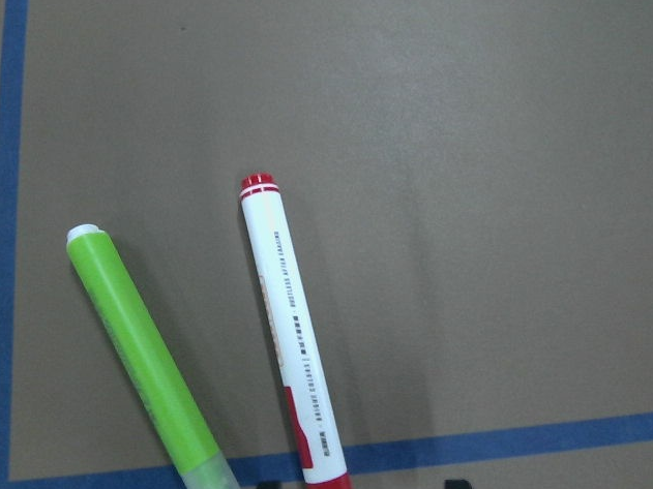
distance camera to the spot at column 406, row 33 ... 216 millimeters
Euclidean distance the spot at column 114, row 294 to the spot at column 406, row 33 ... 165 millimeters
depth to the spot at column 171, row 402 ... 163 millimeters
